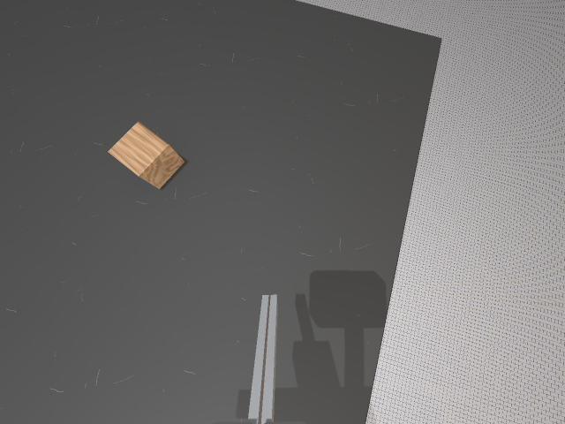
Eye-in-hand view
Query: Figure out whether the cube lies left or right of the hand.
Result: Left.
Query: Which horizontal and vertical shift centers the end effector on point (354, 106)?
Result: Right by 9.4 cm / up by 9.3 cm.
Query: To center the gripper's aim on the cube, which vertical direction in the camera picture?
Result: Up.
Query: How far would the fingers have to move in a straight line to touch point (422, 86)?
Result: 33.0 cm.
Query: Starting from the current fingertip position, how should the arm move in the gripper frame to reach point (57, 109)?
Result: Left by 27.0 cm / up by 8.9 cm / forward by 21.4 cm.
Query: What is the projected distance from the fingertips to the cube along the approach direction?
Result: 13.5 cm.
